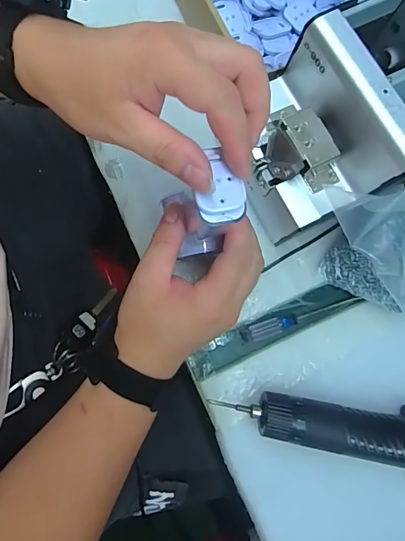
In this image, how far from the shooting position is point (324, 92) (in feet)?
1.005

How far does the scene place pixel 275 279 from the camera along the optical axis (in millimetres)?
375

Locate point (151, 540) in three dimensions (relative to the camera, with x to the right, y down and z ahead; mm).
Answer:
(-157, 735, 1260)

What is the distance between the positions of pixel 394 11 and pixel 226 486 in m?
0.481

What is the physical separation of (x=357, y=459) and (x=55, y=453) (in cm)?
23.4

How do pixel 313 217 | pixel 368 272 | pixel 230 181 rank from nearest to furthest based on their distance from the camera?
1. pixel 230 181
2. pixel 313 217
3. pixel 368 272

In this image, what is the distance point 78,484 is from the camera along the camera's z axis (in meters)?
0.296

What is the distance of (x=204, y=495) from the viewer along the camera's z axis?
475 millimetres

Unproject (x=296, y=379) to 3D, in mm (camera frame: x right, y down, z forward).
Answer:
(79, 86, 370)

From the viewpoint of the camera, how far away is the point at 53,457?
30.2 centimetres

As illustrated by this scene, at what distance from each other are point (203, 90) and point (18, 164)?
1.076 ft

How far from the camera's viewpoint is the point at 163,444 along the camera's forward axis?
43.5 cm

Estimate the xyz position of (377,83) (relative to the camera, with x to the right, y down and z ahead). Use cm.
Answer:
(11.4, -12.7, 24.8)

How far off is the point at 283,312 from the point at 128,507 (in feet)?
0.839

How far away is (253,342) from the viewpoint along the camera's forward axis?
377 mm

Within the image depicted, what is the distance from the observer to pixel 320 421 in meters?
0.342

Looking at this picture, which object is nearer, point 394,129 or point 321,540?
point 394,129

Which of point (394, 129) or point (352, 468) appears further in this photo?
point (352, 468)

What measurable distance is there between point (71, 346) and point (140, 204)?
0.166 metres

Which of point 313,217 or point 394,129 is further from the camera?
point 313,217

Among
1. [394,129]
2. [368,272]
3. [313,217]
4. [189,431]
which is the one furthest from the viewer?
[189,431]

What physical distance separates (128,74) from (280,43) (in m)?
0.257

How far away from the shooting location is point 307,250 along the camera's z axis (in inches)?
14.84
